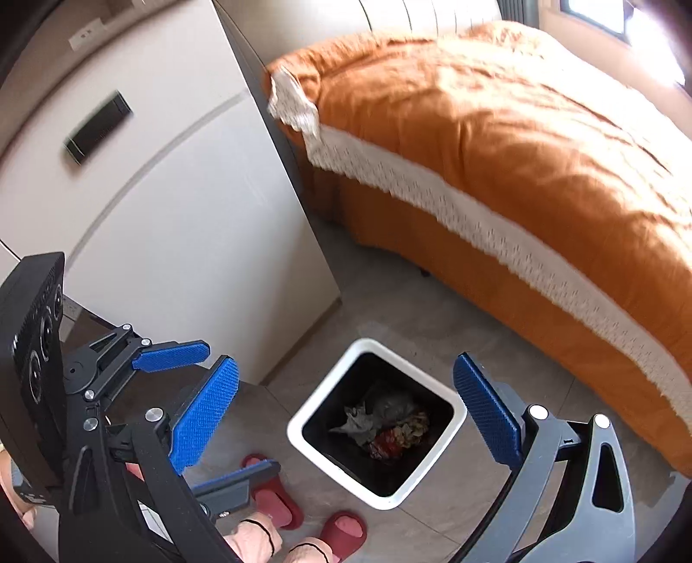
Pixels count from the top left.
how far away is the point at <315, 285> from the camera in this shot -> That's 22.7 in.
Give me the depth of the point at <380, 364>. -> 16.5 in, roughly.
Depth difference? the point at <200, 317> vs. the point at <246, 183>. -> Around 2.2 in, I think.
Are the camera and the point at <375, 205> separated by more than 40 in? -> No
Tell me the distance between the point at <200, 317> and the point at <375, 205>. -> It comes to 15.9 in.
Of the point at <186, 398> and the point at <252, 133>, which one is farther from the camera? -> The point at <252, 133> is the farther one.
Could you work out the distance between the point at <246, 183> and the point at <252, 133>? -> That's roughly 2.7 in.
